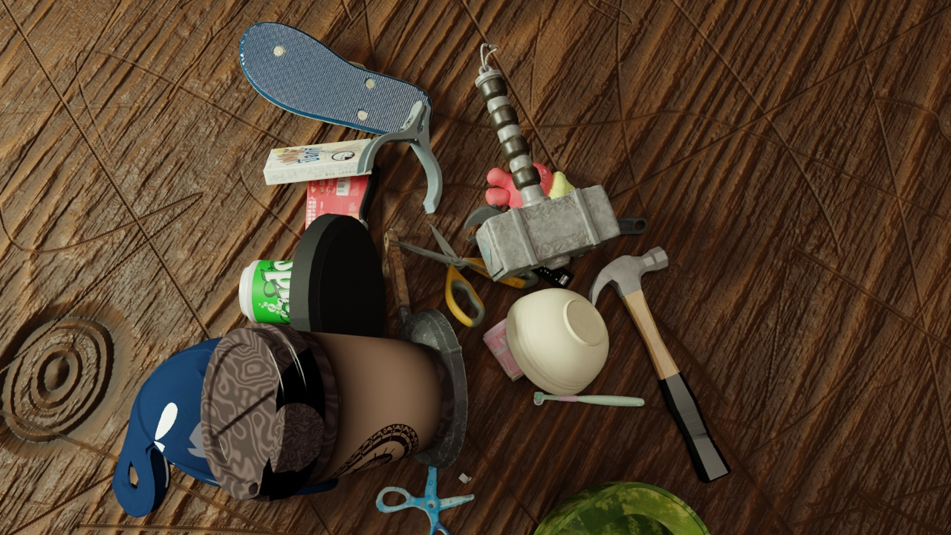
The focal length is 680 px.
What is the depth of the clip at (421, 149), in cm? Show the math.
Edges: (426, 104), (426, 213)
True size parallel to the image plane ≈ 15.6 cm
Size in pixels = 213 − 104 = 109 px
Depth = focal length × true size / size in pixels = 680 × 15.6 / 109 = 97.3 cm
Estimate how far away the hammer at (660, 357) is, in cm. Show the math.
Edges: (635, 256), (702, 481)
True size parallel to the image plane ≈ 33.0 cm
Size in pixels = √((702 − 635)² + (481 − 256)²) = 235 px
Depth = focal length × true size / size in pixels = 680 × 33.0 / 235 = 95.5 cm
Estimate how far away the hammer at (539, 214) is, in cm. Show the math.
Edges: (480, 45), (569, 260)
True size parallel to the image plane ≈ 31.6 cm
Size in pixels = √((569 − 480)² + (260 − 45)²) = 233 px
Depth = focal length × true size / size in pixels = 680 × 31.6 / 233 = 92.2 cm
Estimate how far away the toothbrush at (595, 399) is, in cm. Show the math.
Edges: (533, 398), (644, 400)
True size parallel to the image plane ≈ 15.5 cm
Size in pixels = √((644 − 533)² + (400 − 398)²) = 111 px
Depth = focal length × true size / size in pixels = 680 × 15.5 / 111 = 95.0 cm
